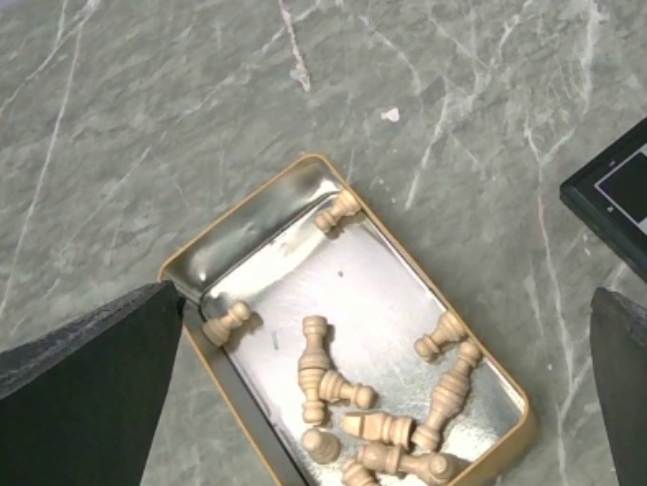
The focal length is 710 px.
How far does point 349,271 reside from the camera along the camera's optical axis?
42.0 centimetres

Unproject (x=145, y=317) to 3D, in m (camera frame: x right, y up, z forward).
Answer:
(-0.032, -0.014, 0.136)

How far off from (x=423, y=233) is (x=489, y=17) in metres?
0.160

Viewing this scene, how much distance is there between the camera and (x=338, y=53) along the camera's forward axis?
1.609 feet

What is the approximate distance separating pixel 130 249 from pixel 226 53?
0.158 meters

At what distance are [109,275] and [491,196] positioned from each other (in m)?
0.250

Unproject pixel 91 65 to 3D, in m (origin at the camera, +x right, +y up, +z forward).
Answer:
(-0.177, 0.137, 0.568)

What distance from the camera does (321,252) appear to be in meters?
0.431

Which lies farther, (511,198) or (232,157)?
(232,157)

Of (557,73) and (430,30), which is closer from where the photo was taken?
(557,73)

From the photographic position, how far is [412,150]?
44.0cm

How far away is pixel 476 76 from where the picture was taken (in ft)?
1.461

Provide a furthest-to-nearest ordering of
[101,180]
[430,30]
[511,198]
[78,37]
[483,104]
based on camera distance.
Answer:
[78,37] > [101,180] > [430,30] > [483,104] > [511,198]

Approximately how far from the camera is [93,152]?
0.530m

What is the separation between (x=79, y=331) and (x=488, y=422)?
280 mm

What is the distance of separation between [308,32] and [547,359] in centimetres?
28.7

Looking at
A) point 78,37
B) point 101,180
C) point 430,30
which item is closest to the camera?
point 430,30

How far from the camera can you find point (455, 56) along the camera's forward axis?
0.457m

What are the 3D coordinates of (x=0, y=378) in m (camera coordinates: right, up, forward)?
(-0.042, -0.018, 0.100)

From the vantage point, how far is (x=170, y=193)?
0.490 m

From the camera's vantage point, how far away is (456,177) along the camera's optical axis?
16.62 inches

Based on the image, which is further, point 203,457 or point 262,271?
point 262,271

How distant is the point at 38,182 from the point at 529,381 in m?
0.373
